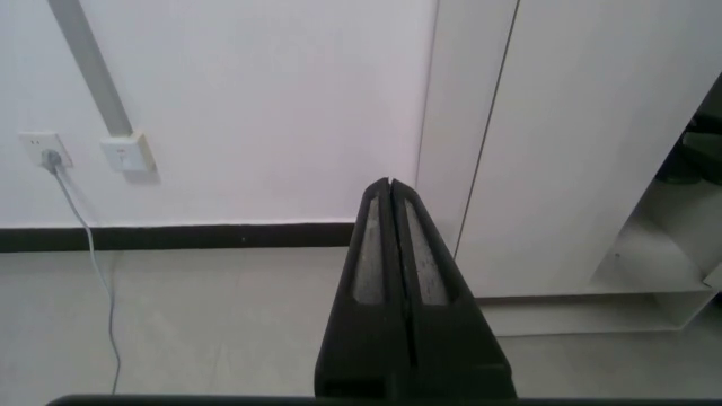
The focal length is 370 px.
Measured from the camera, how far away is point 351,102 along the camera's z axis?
636mm

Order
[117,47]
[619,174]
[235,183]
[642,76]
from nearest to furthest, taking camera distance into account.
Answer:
[642,76]
[619,174]
[117,47]
[235,183]

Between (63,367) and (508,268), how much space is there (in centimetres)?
76.4

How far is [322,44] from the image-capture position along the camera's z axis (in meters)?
0.581

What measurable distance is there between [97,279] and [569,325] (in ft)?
3.121

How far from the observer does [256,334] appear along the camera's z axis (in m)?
0.676

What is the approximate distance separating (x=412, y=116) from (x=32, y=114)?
651 millimetres

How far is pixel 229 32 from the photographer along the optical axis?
1.846 ft

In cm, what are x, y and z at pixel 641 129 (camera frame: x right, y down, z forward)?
(33.1, -9.5, 42.3)

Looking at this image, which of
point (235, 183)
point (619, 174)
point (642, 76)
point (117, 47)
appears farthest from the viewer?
point (235, 183)

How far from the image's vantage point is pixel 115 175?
2.250 ft

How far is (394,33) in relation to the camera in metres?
0.578

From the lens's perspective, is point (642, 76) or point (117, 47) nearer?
point (642, 76)

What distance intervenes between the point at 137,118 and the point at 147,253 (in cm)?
30.3

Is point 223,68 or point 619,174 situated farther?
point 223,68

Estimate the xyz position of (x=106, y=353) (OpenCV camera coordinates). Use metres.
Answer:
(-0.447, 0.255, 0.643)

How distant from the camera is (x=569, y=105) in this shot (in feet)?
1.300

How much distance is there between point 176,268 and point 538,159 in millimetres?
703

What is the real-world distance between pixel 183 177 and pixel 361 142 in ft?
1.139

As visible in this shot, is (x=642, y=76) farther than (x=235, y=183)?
No

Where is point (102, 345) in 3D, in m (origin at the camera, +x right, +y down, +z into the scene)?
(-0.462, 0.245, 0.653)

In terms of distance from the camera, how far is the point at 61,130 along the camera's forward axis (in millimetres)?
631

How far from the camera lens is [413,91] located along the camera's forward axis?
24.85 inches
